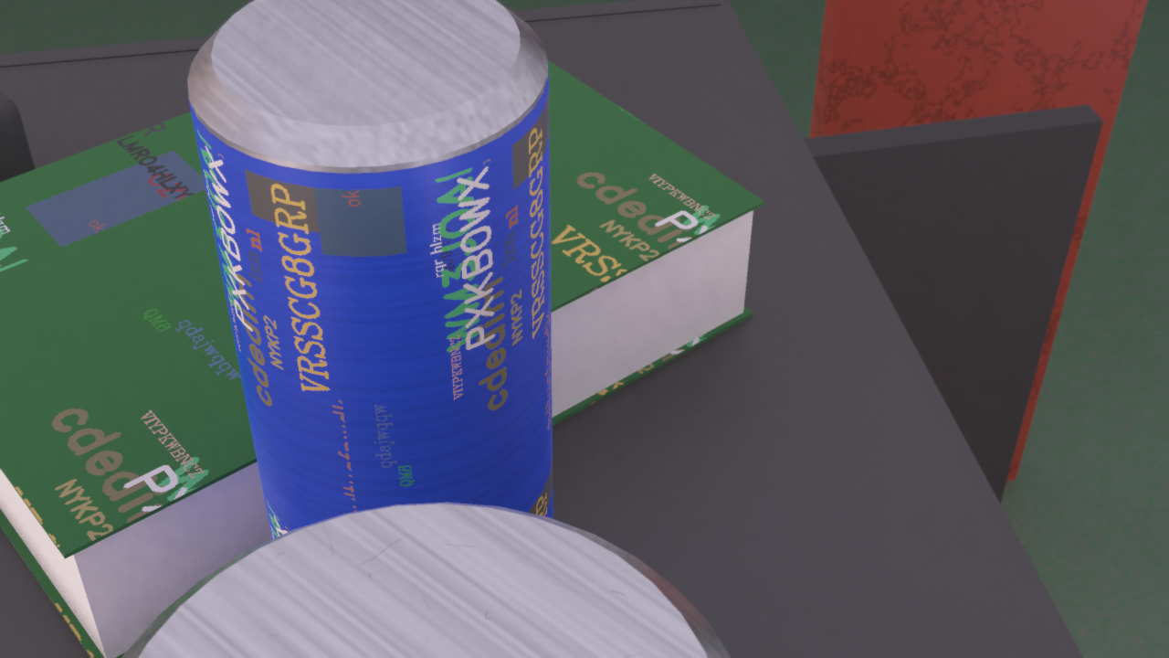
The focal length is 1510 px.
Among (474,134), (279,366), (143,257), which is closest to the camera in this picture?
(474,134)

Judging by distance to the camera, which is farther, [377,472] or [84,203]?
[84,203]

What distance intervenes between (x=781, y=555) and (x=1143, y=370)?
2.300 m

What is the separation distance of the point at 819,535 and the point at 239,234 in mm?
159

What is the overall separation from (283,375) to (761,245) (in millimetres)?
199

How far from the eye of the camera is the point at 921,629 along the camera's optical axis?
308mm

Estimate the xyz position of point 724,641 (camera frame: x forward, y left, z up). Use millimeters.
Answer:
(306, -28, -63)

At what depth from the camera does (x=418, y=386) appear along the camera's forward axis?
231 millimetres

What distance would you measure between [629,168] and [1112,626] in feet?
6.167

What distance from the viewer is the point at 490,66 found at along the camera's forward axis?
0.217m

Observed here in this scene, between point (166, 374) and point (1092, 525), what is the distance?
2074mm

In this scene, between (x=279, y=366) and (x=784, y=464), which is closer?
(x=279, y=366)

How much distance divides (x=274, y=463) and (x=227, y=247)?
0.044 meters

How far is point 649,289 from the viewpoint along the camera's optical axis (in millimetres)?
352

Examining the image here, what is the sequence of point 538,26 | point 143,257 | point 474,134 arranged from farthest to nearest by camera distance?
point 538,26, point 143,257, point 474,134

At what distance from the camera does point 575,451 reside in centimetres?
34.6

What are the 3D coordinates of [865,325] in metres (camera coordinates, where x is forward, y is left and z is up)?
(0.381, -0.071, 0.001)

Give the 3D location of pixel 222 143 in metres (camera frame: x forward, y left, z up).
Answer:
(0.211, 0.050, 0.026)

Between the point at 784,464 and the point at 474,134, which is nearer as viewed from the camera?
the point at 474,134

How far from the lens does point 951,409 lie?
42.71 inches

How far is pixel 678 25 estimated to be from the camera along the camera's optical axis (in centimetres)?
49.8

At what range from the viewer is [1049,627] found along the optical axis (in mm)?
309

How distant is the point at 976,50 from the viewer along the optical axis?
173.8 cm
